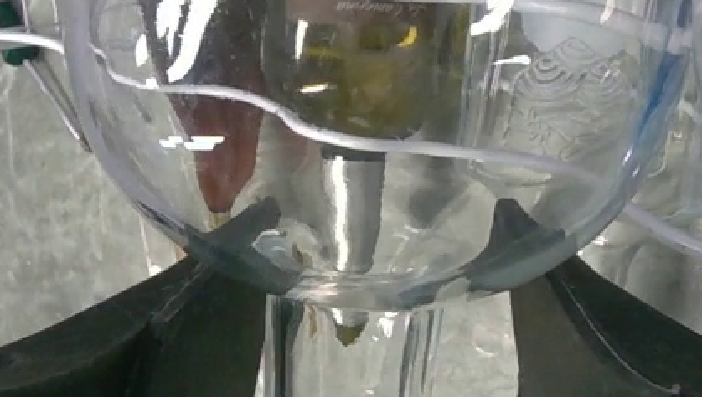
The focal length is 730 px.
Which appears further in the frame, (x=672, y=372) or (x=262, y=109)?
(x=262, y=109)

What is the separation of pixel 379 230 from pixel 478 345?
22.9 cm

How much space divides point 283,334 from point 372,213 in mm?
31

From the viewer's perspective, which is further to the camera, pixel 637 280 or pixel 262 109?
pixel 637 280

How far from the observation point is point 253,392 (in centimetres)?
12.5

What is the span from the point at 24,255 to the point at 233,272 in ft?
1.643

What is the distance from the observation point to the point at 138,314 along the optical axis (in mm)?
93

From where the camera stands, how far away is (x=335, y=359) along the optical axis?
0.389 feet

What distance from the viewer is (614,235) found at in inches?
10.22

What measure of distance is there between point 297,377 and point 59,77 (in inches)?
15.51

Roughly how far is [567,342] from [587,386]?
0.013 m

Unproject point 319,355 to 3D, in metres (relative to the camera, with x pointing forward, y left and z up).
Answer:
(0.119, 0.005, -0.025)

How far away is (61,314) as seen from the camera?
54.8cm

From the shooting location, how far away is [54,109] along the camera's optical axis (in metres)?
0.476

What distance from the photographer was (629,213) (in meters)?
0.253

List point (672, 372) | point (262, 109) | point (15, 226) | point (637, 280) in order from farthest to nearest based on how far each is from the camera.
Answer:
1. point (15, 226)
2. point (637, 280)
3. point (262, 109)
4. point (672, 372)

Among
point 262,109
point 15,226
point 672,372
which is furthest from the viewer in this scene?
point 15,226

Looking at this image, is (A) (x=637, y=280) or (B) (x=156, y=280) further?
(A) (x=637, y=280)

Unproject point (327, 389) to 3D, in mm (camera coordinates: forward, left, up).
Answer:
(122, 3, -31)

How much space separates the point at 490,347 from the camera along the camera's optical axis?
0.311 metres

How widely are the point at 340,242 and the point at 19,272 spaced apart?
0.533 meters

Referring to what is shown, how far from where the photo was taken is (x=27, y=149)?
51.3 centimetres

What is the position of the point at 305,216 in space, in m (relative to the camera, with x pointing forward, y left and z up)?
(0.100, 0.006, -0.002)
